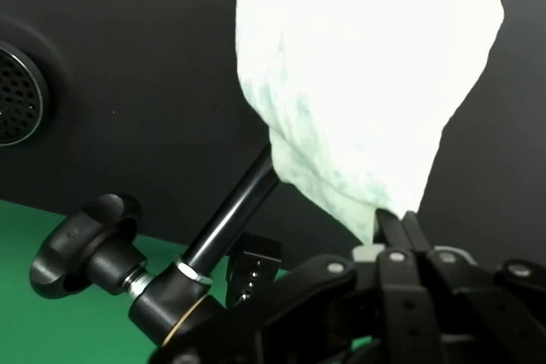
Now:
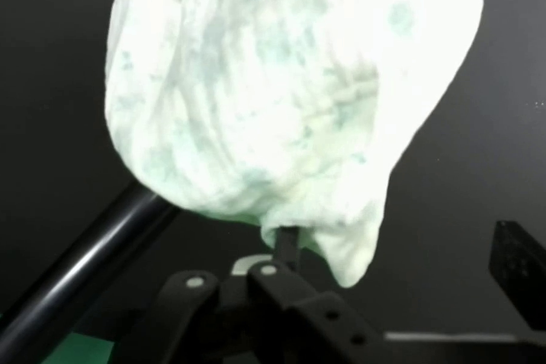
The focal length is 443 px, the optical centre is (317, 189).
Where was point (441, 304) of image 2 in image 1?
[484, 224]
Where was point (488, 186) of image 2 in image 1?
[524, 124]
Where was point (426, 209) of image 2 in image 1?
[469, 147]
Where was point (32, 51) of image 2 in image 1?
[165, 50]
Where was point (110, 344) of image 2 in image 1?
[229, 258]
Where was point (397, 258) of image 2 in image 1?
[446, 188]
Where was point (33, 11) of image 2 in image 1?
[164, 22]
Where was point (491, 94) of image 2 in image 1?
[524, 46]
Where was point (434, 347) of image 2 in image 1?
on the gripper
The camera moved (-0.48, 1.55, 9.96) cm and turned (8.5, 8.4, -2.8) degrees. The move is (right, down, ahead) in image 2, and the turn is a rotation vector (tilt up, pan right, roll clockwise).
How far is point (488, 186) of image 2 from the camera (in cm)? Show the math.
In image 1: (524, 124)
Lens distortion: small
Without the rotation = (524, 124) rotated by (-8.5, -8.4, 2.8) degrees = (449, 200)
Disparity in x = 449 - 488 = -39 px
Pixels from centre = 449 - 317 = 132 px
Depth = (focal length * move right - pixels from centre * move ahead) / disparity = (443 * (-0.48) - 132 * 9.96) / (-39) = (-212.64 - 1314.72) / (-39) = -1527.36 / (-39) = 39.2 cm
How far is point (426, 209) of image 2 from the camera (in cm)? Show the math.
In image 1: (469, 147)
Lens distortion: small
Without the rotation = (469, 147) rotated by (-8.5, -8.4, 2.8) degrees = (399, 219)
Disparity in x = 399 - 426 = -27 px
Pixels from centre = 399 - 317 = 82 px
Depth = (focal length * move right - pixels from centre * move ahead) / disparity = (443 * (-0.48) - 82 * 9.96) / (-27) = (-212.64 - 816.72) / (-27) = -1029.36 / (-27) = 38.1 cm
